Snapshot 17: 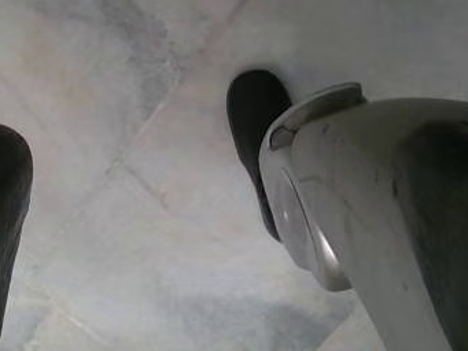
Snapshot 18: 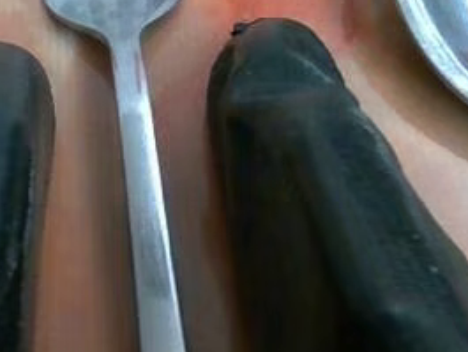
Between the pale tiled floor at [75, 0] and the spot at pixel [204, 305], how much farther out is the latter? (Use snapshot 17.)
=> 0.083 meters.
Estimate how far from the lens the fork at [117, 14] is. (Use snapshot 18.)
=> 0.110 meters.
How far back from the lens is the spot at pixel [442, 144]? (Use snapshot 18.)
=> 0.109 meters.
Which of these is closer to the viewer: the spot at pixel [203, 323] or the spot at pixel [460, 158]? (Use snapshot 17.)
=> The spot at pixel [460, 158].
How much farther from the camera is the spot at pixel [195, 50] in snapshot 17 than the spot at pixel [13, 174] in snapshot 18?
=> 0.482 meters.
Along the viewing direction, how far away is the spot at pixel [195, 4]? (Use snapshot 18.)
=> 0.117 meters.
